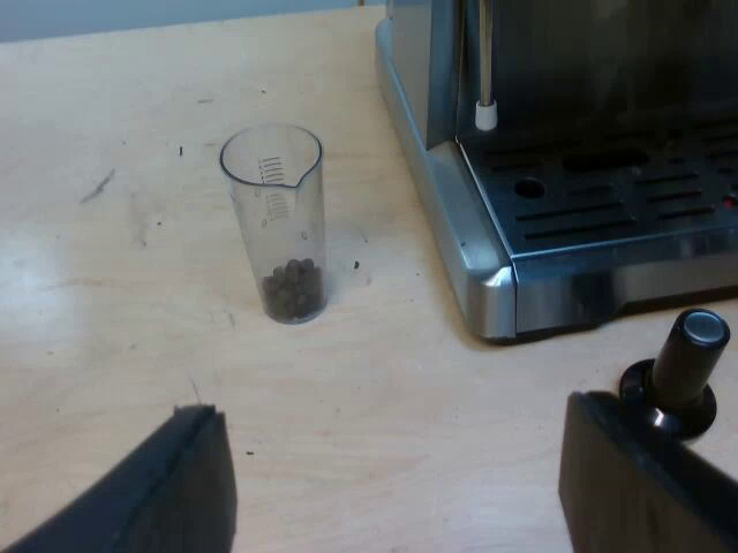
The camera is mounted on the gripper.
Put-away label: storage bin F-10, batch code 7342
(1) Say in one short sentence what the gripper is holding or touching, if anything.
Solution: The gripper is not holding or touching anything.
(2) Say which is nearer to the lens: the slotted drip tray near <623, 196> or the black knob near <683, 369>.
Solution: the black knob
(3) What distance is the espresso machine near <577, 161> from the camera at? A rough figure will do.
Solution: 44 centimeters
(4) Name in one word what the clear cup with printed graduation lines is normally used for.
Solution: Measuring
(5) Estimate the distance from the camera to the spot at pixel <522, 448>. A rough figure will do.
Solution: 37 centimeters
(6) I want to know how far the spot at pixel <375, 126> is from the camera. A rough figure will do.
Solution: 56 centimeters
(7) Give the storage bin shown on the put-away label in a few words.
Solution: Bin F-10
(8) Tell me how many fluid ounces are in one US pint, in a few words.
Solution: 16 US fluid ounces
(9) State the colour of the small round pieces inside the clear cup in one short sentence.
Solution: The small round pieces are dark brown.
